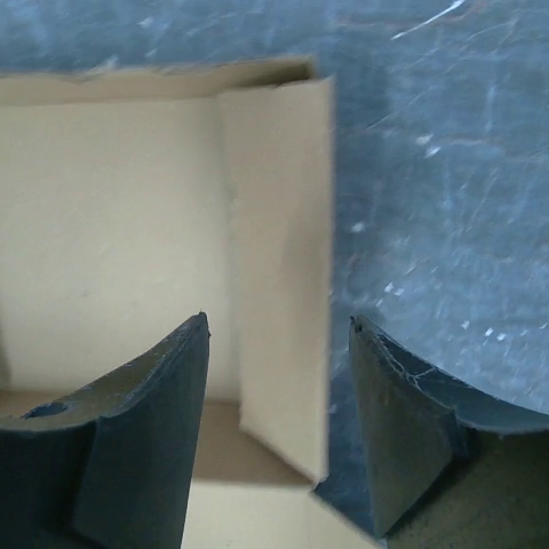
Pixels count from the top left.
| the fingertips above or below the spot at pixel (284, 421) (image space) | above |
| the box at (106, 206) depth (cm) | 25 |
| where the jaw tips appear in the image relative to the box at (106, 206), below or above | below |
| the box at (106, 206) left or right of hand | left |
